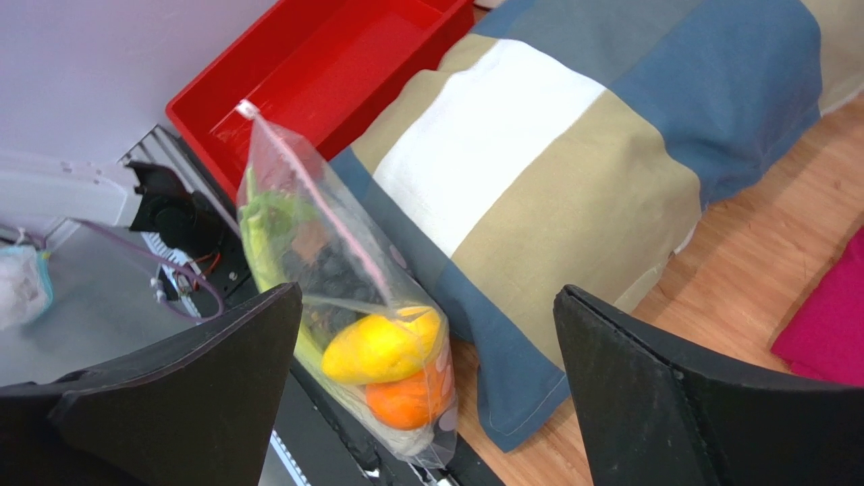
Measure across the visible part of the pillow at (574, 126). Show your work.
Physical size ≈ 29.9 cm
Opposite edges: (472, 31), (690, 234)
Size in pixels = √((690 − 472)² + (234 − 31)²) = 298 px
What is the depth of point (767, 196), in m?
0.443
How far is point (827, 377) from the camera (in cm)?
35.4
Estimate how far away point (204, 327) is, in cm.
10.5
